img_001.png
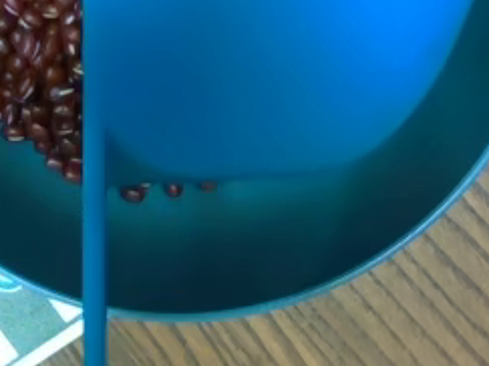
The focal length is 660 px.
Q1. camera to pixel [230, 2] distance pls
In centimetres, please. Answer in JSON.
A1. {"result_cm": 17.8}

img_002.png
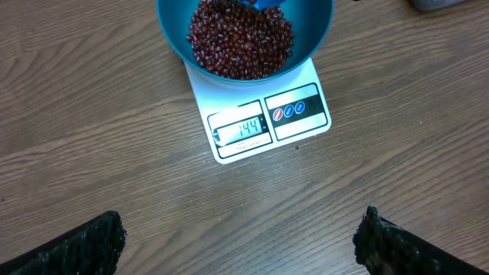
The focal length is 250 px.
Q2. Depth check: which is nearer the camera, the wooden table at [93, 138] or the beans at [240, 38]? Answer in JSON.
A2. {"result": "beans"}

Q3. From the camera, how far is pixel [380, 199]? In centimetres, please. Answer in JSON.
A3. {"result_cm": 31.5}

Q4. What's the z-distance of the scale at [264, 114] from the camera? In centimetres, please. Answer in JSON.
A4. {"result_cm": 30.4}

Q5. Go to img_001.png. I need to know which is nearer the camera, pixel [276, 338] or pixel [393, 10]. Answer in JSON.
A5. {"result": "pixel [393, 10]"}

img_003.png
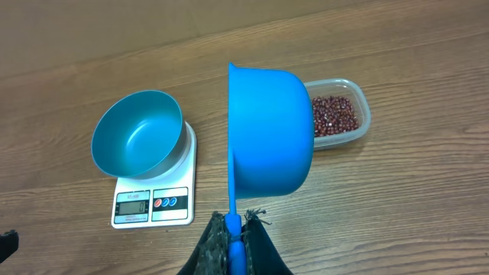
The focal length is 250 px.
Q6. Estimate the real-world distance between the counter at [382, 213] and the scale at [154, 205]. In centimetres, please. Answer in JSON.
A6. {"result_cm": 37.7}

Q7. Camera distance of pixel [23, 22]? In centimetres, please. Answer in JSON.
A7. {"result_cm": 59.9}

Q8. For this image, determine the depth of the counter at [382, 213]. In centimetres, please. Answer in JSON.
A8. {"result_cm": 38.0}

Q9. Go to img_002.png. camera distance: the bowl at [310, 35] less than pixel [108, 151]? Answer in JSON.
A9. {"result": true}

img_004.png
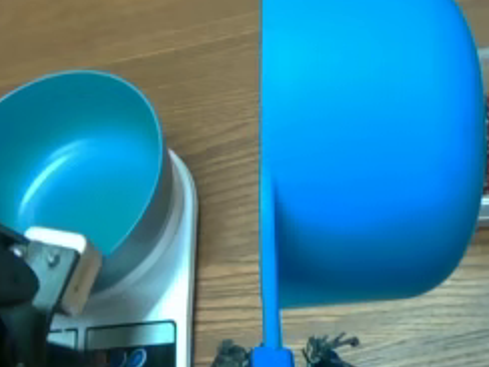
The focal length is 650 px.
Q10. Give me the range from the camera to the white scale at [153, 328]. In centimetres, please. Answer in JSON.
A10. {"result_cm": 45.8}

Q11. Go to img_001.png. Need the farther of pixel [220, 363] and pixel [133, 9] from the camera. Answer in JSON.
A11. {"result": "pixel [220, 363]"}

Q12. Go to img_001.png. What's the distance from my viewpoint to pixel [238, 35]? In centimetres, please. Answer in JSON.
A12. {"result_cm": 18.0}

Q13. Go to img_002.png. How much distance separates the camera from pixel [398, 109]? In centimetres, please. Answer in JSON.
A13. {"result_cm": 32.7}

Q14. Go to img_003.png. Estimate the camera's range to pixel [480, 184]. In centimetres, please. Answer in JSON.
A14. {"result_cm": 37.2}

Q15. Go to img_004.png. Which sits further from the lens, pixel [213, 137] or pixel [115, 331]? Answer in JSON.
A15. {"result": "pixel [213, 137]"}

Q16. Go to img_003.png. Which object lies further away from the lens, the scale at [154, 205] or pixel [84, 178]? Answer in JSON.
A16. {"result": "pixel [84, 178]"}

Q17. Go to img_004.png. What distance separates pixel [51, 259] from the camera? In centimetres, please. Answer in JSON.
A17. {"result_cm": 35.2}

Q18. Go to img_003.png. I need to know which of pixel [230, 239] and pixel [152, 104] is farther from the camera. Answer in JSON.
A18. {"result": "pixel [152, 104]"}

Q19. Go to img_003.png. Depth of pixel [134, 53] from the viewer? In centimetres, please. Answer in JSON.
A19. {"result_cm": 68.2}

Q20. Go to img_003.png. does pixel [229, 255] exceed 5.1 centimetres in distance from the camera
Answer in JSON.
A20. {"result": true}

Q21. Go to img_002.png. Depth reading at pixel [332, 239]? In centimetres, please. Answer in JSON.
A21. {"result_cm": 30.9}

